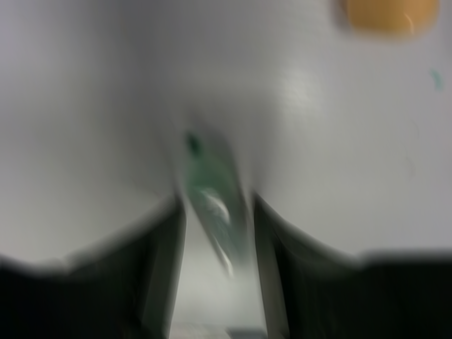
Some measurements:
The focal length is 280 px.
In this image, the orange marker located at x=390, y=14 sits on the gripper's right.
